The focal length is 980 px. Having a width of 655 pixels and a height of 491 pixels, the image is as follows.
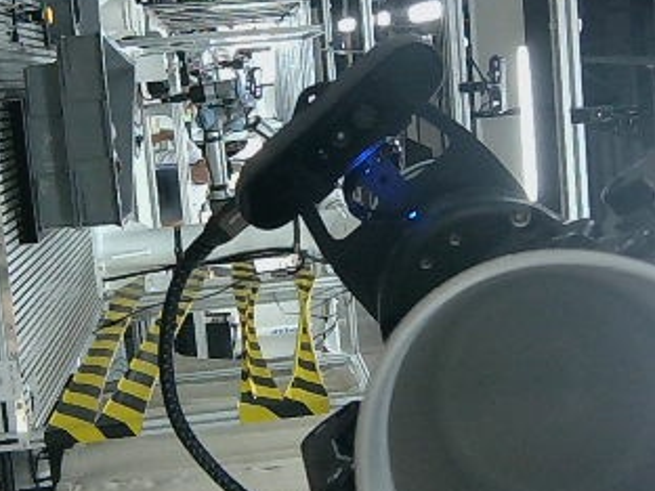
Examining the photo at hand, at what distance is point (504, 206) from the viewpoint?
322mm

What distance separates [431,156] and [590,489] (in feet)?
0.497

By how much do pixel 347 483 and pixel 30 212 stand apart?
1849mm

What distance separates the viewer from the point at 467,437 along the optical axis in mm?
241

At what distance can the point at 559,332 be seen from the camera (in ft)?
0.775

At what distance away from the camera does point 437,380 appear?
23.7cm

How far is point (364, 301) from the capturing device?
1.197 feet

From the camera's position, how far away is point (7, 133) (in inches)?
75.80

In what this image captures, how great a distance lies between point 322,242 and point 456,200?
56 millimetres

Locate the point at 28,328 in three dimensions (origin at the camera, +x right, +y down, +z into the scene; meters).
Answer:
(-0.579, 0.159, 1.932)

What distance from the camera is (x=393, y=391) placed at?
22.9cm

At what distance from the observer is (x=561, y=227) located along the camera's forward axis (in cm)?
31.7

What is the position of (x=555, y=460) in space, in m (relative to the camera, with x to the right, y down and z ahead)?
(0.054, 0.051, 0.237)

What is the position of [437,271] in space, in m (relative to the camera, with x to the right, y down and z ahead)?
(0.036, 0.008, 0.324)

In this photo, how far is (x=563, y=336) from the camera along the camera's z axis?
0.776 ft
